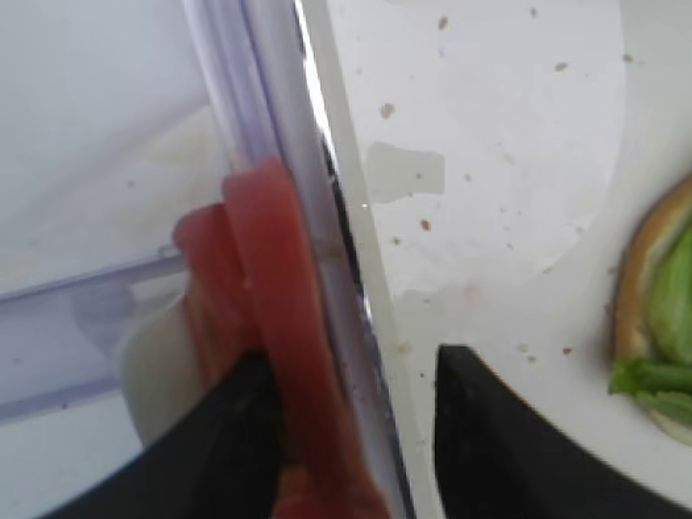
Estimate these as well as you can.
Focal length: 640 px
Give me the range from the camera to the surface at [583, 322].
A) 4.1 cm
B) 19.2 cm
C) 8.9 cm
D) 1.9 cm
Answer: B
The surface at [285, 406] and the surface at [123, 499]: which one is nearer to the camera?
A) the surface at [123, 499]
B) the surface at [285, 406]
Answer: A
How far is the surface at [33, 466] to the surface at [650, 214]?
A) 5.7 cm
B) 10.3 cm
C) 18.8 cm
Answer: C
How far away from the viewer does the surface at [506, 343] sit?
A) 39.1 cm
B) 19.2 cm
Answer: B
